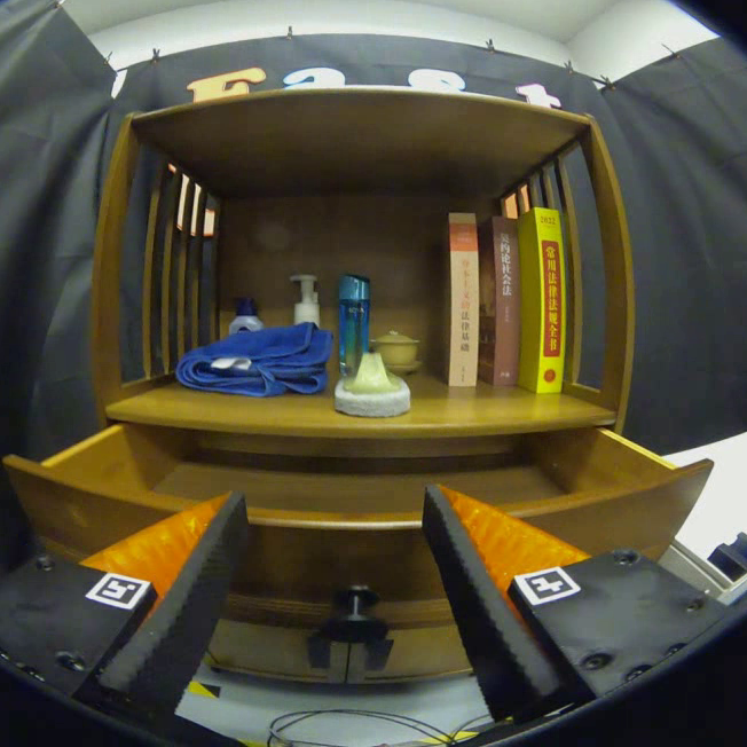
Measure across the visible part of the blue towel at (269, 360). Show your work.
Real size ≈ 19.8 cm
Edges: (178, 365), (329, 357)
Size in the image = √((329 − 178)² + (365 − 357)²) = 151 px
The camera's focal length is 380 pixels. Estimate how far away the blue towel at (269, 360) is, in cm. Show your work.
Depth = focal length × real size / size in the image = 380 × 19.8 / 151 = 49.8 cm
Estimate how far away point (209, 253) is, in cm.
67.6
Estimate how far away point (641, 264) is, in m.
0.89
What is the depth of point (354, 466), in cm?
50.8
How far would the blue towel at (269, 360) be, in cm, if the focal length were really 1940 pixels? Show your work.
Depth = focal length × real size / size in the image = 1940 × 19.8 / 151 = 254.4 cm
